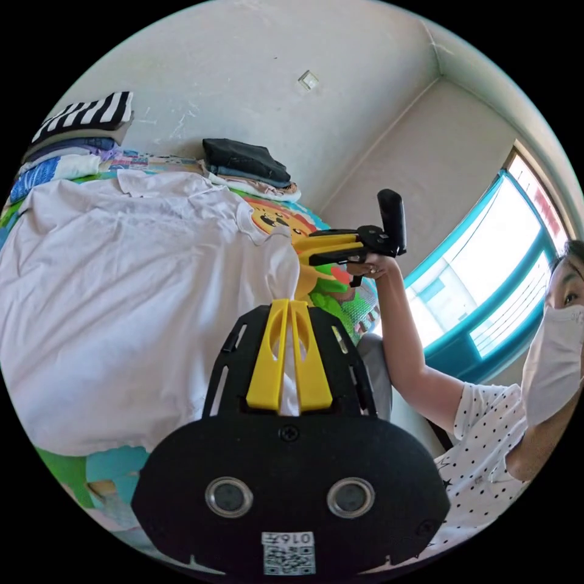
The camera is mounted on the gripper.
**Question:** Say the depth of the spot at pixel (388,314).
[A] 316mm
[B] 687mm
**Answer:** [A] 316mm

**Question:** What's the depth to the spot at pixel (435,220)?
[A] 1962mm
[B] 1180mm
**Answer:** [B] 1180mm

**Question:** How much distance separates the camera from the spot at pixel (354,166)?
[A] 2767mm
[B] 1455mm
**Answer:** [B] 1455mm

